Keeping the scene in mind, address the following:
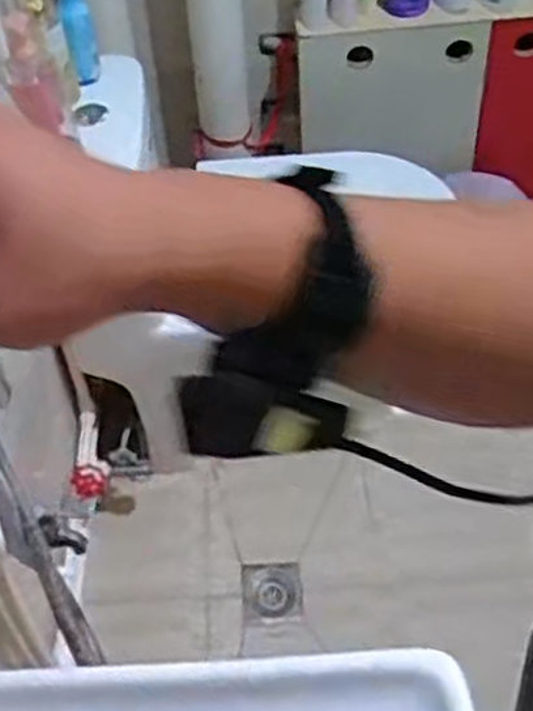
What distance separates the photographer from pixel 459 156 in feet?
6.453

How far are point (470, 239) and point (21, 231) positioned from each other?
7.75 inches

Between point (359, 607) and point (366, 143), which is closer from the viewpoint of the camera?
point (359, 607)

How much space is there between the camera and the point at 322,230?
32.5 centimetres

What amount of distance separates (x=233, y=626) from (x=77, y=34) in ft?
3.467

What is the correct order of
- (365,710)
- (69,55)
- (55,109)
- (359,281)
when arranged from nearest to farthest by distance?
(359,281) → (365,710) → (55,109) → (69,55)

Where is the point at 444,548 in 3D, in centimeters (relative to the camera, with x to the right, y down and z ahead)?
(31.2, 32.6, 168.7)

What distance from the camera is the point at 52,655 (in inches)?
43.80

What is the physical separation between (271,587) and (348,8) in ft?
3.507

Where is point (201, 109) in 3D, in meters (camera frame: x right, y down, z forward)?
(-0.141, -0.542, 1.860)

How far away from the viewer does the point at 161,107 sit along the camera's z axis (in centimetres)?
181.5

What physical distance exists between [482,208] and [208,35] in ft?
4.897

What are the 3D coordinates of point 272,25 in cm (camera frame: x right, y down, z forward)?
(1.5, -69.1, 175.2)

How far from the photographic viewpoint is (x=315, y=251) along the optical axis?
320 mm

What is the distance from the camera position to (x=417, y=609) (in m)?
1.698

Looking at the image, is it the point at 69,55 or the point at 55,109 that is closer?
the point at 55,109

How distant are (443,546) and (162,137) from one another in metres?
0.972

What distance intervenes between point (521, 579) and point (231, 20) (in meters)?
1.181

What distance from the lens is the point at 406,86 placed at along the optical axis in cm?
176.6

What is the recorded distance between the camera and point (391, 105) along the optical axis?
71.94 inches

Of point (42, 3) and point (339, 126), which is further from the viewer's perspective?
point (339, 126)

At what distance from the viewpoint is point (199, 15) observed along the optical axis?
5.534ft

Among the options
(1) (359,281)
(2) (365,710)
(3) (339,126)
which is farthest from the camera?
(3) (339,126)
